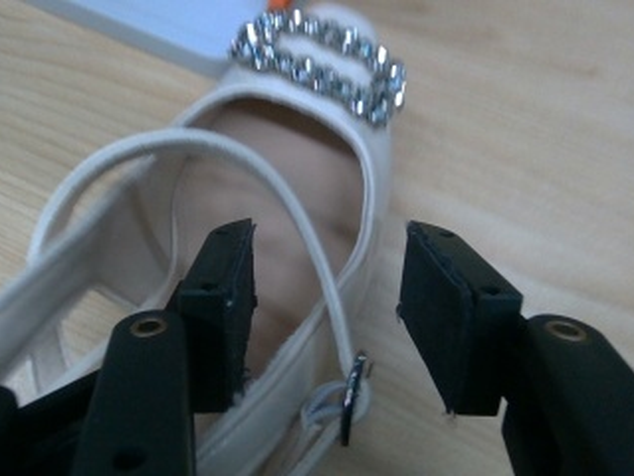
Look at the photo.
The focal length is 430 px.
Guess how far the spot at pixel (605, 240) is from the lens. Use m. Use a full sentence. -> The camera sees the spot at pixel (605, 240) at a depth of 0.178 metres.
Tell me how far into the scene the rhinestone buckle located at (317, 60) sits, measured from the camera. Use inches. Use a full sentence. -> Seen from the camera, the rhinestone buckle located at (317, 60) lies at a depth of 5.5 inches.
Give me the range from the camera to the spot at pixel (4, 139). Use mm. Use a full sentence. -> Seen from the camera, the spot at pixel (4, 139) lies at a depth of 161 millimetres.
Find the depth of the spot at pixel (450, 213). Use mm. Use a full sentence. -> From where the picture was taken, the spot at pixel (450, 213) is about 174 millimetres away.
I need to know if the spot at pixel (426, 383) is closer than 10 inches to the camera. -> Yep
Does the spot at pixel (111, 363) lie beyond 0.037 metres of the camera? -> Yep
